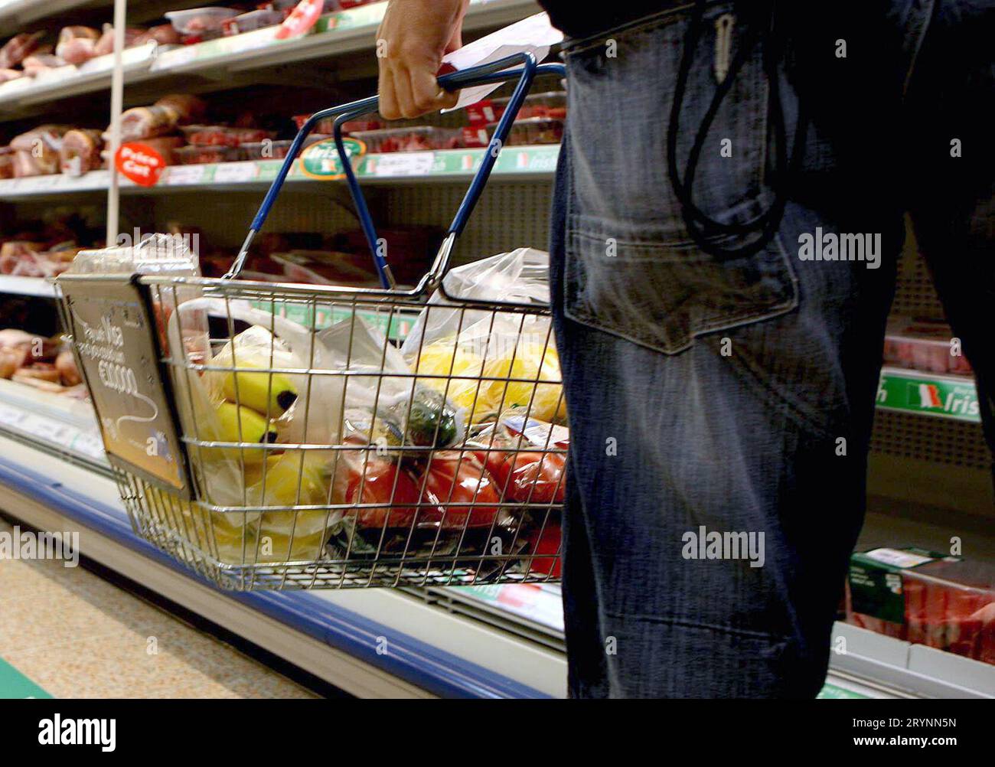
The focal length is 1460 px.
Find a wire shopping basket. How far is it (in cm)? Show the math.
Pixel: (334, 408)
Edges: (86, 380), (568, 432)
Apparent span = √((568 − 86)² + (432 − 380)²) = 485 px
Real span ≈ 38.6 cm
Depth = focal length × real span / apparent span = 1460 × 38.6 / 485 = 116.2 cm
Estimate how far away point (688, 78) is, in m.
0.906
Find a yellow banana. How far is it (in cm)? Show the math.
Pixel: (259, 389)
Edges: (223, 378), (295, 400)
Apparent span = √((295 − 223)² + (400 − 378)²) = 75 px
Real span ≈ 5.9 cm
Depth = focal length × real span / apparent span = 1460 × 5.9 / 75 = 114.9 cm
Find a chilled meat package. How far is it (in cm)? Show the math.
Pixel: (924, 346)
Edges: (885, 332), (969, 363)
Apparent span = √((969 − 885)² + (363 − 332)²) = 90 px
Real span ≈ 10.1 cm
Depth = focal length × real span / apparent span = 1460 × 10.1 / 90 = 163.8 cm
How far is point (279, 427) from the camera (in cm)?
115.5
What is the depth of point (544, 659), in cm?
184.4
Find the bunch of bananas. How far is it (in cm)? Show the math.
Pixel: (252, 407)
Edges: (238, 460), (262, 359)
Apparent span = √((262 − 238)² + (460 − 359)²) = 104 px
Real span ≈ 8.2 cm
Depth = focal length × real span / apparent span = 1460 × 8.2 / 104 = 115.1 cm
